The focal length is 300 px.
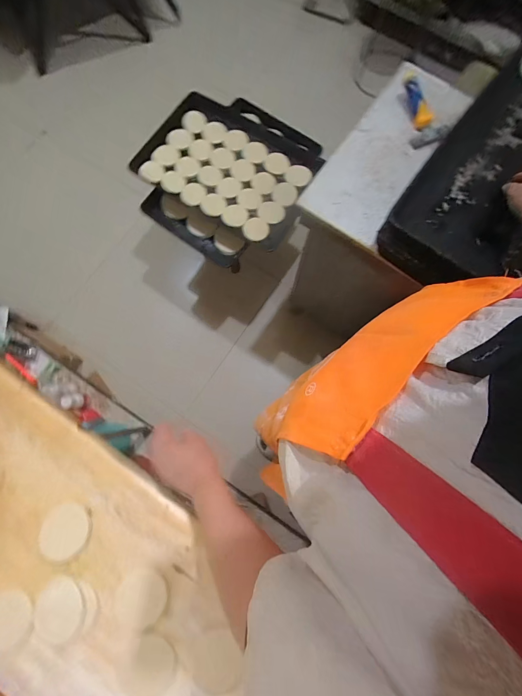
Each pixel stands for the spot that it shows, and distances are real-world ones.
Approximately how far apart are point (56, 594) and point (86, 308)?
1229mm

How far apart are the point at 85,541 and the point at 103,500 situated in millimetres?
69

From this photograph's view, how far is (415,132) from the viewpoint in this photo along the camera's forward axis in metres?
0.69

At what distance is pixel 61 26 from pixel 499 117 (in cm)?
178.4

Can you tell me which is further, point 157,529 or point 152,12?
point 152,12

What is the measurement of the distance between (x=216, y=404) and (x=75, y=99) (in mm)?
1822

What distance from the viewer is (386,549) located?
0.17m

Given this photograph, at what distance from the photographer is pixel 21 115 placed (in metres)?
1.69

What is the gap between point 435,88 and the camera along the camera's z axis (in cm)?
68.2

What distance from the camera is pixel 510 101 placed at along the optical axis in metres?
0.62

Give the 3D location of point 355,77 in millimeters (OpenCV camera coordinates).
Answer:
(409, -1173, 1302)

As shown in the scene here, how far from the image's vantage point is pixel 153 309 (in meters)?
1.48

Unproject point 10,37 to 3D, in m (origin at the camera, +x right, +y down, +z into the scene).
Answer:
(-1.132, -1.406, 1.360)

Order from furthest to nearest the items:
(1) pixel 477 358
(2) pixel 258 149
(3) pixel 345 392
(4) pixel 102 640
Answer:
1. (2) pixel 258 149
2. (4) pixel 102 640
3. (3) pixel 345 392
4. (1) pixel 477 358

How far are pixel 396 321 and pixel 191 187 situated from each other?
98.4cm

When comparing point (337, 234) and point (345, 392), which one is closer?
point (345, 392)

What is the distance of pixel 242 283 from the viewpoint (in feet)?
5.08

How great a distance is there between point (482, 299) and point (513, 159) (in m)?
0.58

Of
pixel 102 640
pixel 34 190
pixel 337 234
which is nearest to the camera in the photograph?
pixel 102 640

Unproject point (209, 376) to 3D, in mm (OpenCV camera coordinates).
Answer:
(-258, 141, 1494)

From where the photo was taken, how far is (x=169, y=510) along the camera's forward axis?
54.4 cm

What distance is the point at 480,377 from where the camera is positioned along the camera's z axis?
7.40 inches

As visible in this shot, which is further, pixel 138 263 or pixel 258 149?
pixel 138 263
